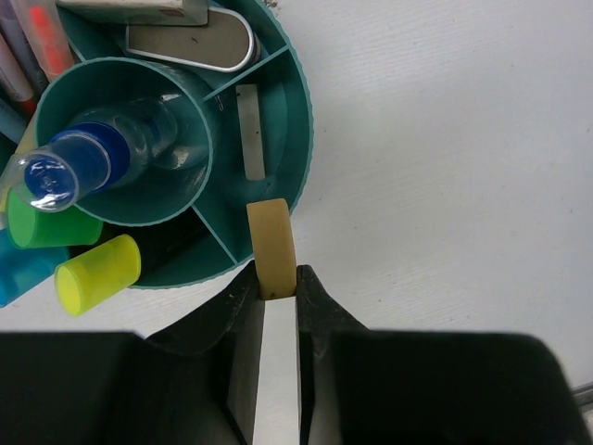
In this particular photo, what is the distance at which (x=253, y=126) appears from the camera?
0.656ft

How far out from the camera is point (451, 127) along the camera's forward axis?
0.880 feet

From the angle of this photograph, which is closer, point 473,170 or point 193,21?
point 193,21

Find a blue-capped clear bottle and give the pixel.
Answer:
[88,158]

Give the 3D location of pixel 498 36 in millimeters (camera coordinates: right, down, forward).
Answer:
(143, -133, 249)

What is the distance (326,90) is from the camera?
247 mm

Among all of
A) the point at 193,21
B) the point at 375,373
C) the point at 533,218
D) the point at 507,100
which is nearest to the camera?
the point at 375,373

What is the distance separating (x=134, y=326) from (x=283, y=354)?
0.425 ft

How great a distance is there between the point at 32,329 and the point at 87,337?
1.050 ft

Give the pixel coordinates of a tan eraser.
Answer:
[270, 246]

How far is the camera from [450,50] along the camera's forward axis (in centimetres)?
24.8

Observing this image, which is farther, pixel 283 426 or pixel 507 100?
pixel 283 426

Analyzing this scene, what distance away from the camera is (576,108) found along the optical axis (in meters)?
0.28

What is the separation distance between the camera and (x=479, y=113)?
0.27m

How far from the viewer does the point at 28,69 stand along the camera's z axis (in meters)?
0.15

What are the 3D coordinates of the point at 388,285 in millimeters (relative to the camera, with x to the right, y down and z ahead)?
(83, 49, 313)

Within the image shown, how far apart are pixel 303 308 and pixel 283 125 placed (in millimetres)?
156

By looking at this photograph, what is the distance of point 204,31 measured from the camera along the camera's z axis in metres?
0.17

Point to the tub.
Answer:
(297, 120)

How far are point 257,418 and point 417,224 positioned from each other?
239 mm
